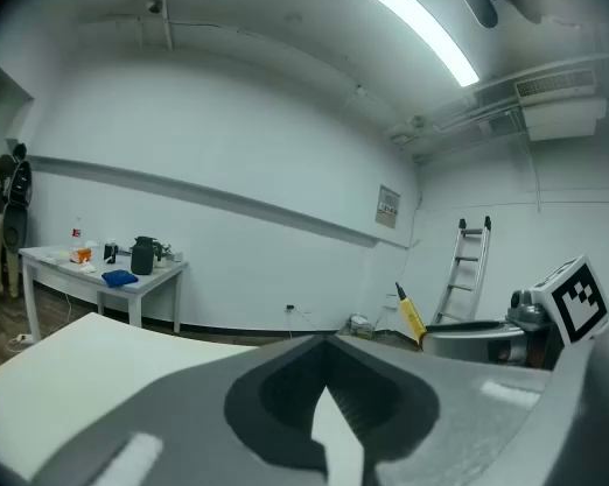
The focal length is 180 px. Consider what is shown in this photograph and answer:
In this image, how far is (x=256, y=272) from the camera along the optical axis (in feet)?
5.822

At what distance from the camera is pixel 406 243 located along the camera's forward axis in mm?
2425

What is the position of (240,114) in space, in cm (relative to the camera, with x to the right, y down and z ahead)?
(-66.1, -128.7, 152.1)

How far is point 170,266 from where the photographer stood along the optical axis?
3.986ft

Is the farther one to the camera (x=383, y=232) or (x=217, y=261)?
(x=383, y=232)

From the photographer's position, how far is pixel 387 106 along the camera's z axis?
165.8 centimetres

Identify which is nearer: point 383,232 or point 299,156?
point 299,156

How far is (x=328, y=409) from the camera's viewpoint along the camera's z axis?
0.299m

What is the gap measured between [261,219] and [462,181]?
268.6 centimetres

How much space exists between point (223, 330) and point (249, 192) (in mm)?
1431

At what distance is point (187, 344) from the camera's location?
43.0cm

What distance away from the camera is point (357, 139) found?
200.6 cm

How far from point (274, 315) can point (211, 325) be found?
0.679 meters

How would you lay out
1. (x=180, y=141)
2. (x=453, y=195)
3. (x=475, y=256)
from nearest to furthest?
(x=180, y=141) < (x=475, y=256) < (x=453, y=195)

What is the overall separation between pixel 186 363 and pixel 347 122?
2.552 metres

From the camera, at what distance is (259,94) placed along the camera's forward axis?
1554mm

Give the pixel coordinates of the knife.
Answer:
[412, 316]

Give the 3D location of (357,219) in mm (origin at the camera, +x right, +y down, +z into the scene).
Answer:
(643, -288, 2067)
